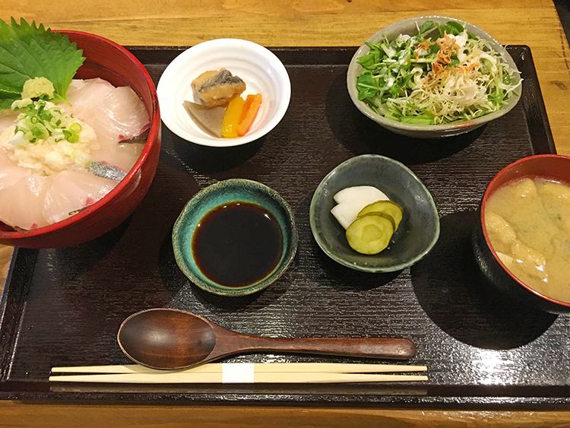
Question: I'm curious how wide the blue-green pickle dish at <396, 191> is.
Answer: The breadth of the blue-green pickle dish at <396, 191> is about 87 mm.

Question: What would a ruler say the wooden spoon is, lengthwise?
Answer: The maximum extent of the wooden spoon is roughly 181 mm.

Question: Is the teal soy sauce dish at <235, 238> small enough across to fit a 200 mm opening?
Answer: Yep.

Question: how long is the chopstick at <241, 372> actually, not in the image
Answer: The longest side of the chopstick at <241, 372> is approximately 227 mm.

